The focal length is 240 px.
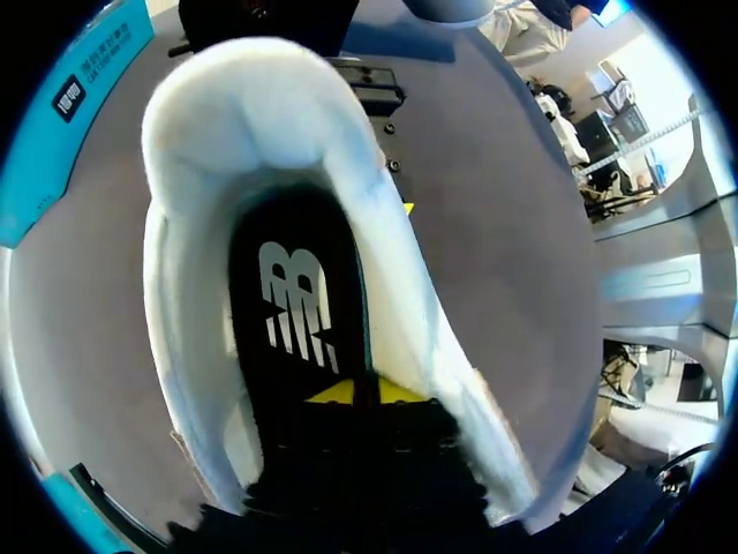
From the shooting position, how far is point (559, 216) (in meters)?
0.20

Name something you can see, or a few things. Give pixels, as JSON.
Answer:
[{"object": "black insole", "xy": [301, 300]}]

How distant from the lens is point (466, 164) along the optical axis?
0.17 meters

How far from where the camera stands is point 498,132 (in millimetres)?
192

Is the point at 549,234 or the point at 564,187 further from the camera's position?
the point at 564,187

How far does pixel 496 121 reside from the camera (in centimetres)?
19.5

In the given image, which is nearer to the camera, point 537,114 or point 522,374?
point 522,374

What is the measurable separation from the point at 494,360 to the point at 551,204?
180mm

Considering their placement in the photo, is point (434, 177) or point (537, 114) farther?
point (537, 114)

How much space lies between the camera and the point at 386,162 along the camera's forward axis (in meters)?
0.10

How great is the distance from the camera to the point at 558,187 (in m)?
0.21

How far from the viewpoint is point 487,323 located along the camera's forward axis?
6.39 inches

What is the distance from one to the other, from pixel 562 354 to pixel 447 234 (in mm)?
179

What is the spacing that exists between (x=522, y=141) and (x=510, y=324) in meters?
0.21

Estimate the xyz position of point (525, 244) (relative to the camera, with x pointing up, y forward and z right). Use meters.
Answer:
(0.033, 0.180, 0.138)

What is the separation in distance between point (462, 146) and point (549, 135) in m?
0.20

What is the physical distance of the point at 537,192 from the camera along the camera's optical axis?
0.638 feet

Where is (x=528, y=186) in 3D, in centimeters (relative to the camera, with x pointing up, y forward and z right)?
(9.6, 19.1, 16.1)
